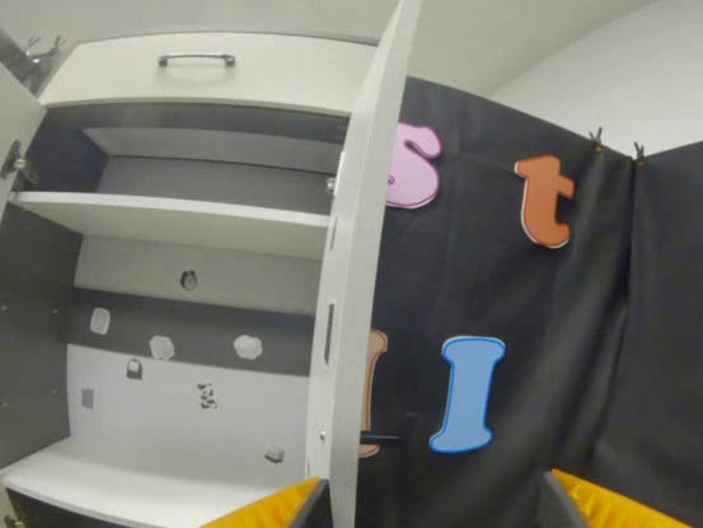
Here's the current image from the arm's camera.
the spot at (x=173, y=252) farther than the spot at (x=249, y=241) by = 11.8 centimetres
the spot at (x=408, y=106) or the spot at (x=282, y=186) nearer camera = the spot at (x=282, y=186)
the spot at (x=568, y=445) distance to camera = 81.4 centimetres
